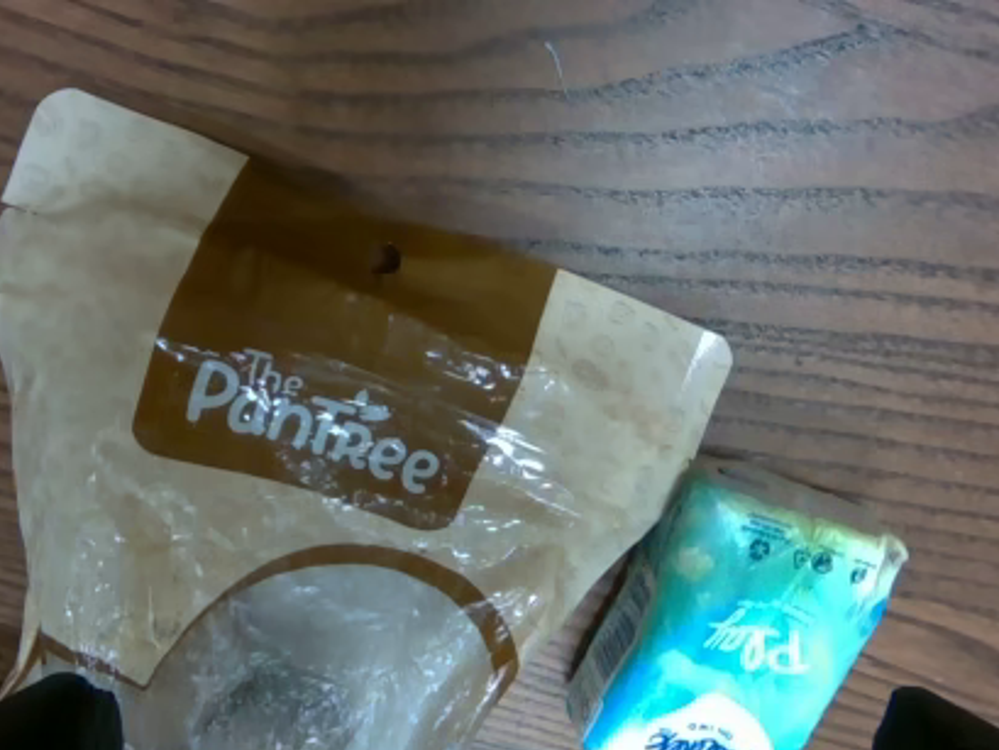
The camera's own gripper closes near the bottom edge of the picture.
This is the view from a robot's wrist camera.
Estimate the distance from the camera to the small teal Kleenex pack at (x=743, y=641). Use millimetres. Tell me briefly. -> About 177 mm from the camera.
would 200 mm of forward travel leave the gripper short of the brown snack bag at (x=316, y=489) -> Nope.
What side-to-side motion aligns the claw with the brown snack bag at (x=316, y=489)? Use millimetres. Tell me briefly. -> It's 36 mm to the left.
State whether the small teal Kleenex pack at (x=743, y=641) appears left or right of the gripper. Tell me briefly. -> Right for the small teal Kleenex pack at (x=743, y=641).
